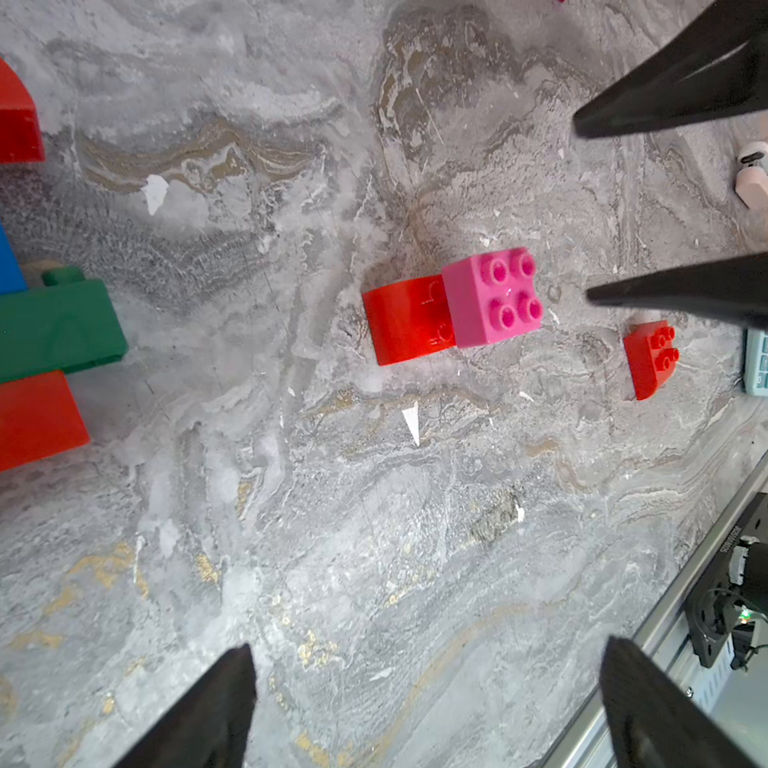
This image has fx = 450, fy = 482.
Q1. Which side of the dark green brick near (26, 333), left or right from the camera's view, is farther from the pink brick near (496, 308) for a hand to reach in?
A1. Left

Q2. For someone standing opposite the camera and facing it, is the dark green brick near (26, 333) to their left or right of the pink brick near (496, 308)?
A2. Right

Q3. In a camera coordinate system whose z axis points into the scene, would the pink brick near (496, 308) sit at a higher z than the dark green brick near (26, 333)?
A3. Yes

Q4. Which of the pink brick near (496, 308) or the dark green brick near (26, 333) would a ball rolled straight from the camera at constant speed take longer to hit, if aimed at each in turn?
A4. The pink brick

